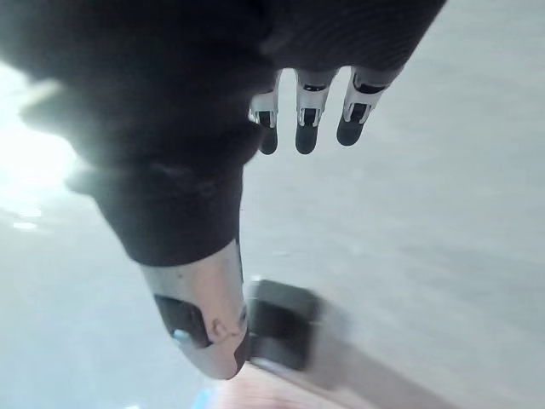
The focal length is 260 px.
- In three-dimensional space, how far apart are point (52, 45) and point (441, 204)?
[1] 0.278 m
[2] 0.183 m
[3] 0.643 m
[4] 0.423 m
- 1
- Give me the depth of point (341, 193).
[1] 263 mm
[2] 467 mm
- 1
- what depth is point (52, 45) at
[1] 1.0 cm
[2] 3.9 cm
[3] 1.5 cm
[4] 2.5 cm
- 2
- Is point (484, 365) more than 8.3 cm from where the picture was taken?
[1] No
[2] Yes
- 2
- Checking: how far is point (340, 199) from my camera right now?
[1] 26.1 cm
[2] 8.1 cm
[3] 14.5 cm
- 1
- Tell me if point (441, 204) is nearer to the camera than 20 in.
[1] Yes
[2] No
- 1
